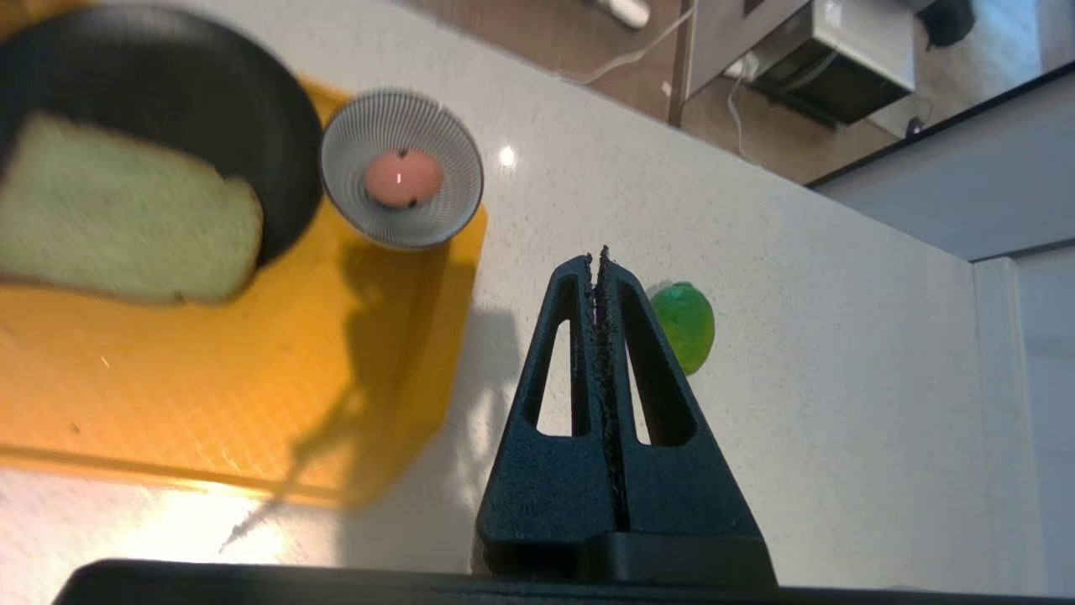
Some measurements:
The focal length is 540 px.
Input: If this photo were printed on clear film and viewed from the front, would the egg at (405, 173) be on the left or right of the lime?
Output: left
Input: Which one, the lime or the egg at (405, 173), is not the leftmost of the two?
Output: the lime
